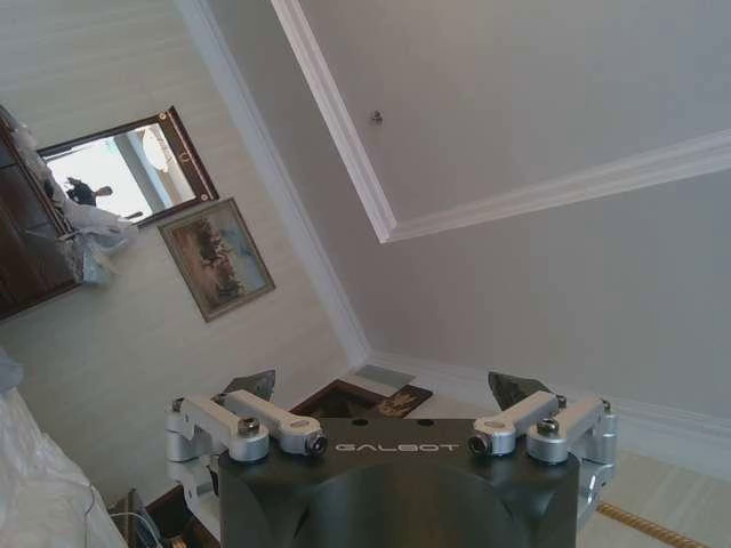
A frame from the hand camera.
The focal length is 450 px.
- Is the ceiling @ (480, 285) or the point at (605, 65) the nearer one?
a. the point at (605, 65)
b. the ceiling @ (480, 285)
- a. the point at (605, 65)
- Is the point at (224, 101) or the point at (690, 371) the nearer one?
a. the point at (224, 101)
b. the point at (690, 371)
- b. the point at (690, 371)
- Is the point at (64, 49) or the point at (18, 257) the nearer one?
a. the point at (18, 257)
b. the point at (64, 49)
- a. the point at (18, 257)
